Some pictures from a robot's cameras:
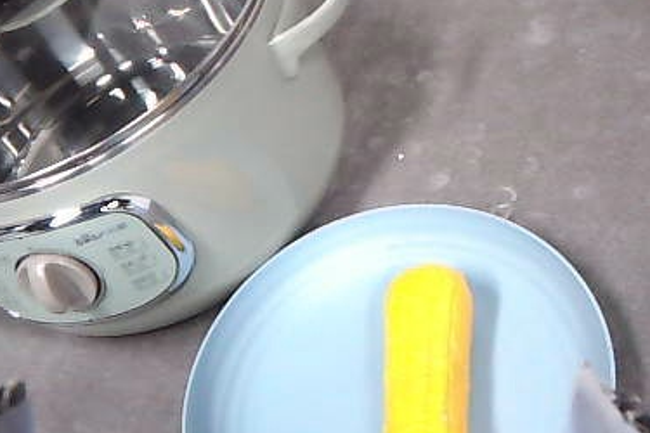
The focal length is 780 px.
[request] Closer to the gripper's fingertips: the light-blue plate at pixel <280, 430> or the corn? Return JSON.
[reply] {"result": "corn"}
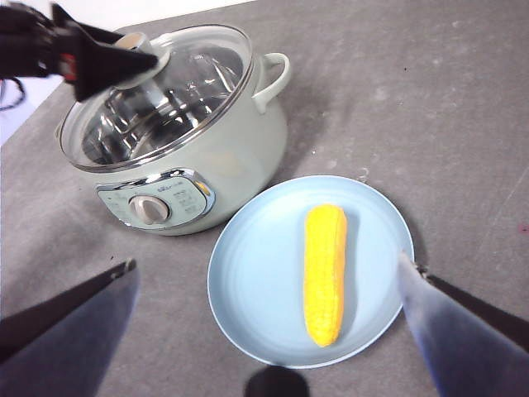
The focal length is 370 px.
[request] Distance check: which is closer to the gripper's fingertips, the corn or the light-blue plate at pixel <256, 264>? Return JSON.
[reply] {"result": "corn"}
